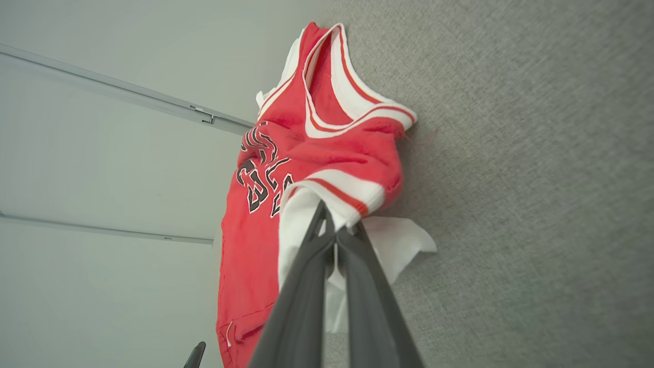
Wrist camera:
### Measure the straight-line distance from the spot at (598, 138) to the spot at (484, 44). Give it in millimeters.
Straight line: 63mm.

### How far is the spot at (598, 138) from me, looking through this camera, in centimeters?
That's 8.3cm.

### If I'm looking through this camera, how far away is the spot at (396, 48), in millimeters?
I'd estimate 163mm.

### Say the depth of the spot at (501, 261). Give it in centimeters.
That's 10.3cm.

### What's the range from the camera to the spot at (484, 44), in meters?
Looks like 0.117m.

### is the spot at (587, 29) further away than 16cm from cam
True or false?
False

